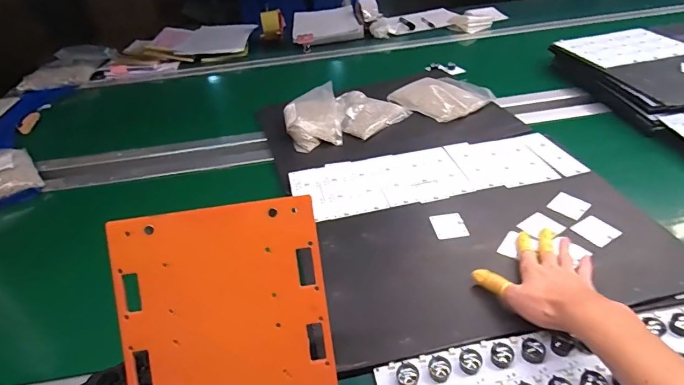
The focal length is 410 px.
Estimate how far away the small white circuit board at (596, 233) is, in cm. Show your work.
Edge pixels: (570, 227), (622, 233)
Physical span ≈ 7.2 cm
Span in the image = √((622 - 570)² + (233 - 227)²) = 52 px
Depth = focal length × physical span / span in the image = 410 × 7.2 / 52 = 56.8 cm
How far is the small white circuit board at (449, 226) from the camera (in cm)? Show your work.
Edge pixels: (429, 217), (469, 235)
Physical span ≈ 6.4 cm
Span in the image = √((469 - 429)² + (235 - 217)²) = 44 px
Depth = focal length × physical span / span in the image = 410 × 6.4 / 44 = 59.6 cm
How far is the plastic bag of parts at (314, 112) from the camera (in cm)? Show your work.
Edge pixels: (287, 133), (343, 105)
Physical span ≈ 13.1 cm
Span in the image = √((343 - 287)² + (133 - 105)²) = 63 px
Depth = focal length × physical span / span in the image = 410 × 13.1 / 63 = 85.3 cm
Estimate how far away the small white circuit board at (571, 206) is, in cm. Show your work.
Edge pixels: (552, 198), (585, 213)
Physical span ≈ 5.2 cm
Span in the image = √((585 - 552)² + (213 - 198)²) = 36 px
Depth = focal length × physical span / span in the image = 410 × 5.2 / 36 = 59.2 cm
